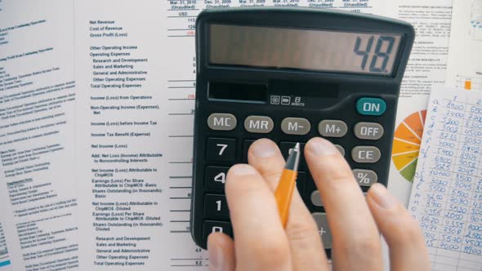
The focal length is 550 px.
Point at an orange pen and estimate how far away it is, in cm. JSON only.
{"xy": [287, 184], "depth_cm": 27.5}
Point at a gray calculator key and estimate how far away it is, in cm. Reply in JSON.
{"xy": [323, 229], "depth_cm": 32.6}
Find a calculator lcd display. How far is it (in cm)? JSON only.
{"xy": [304, 49], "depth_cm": 31.3}
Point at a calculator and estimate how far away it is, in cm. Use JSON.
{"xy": [293, 98], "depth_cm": 32.0}
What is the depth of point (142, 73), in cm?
36.3
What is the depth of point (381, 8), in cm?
36.3
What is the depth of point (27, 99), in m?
0.37
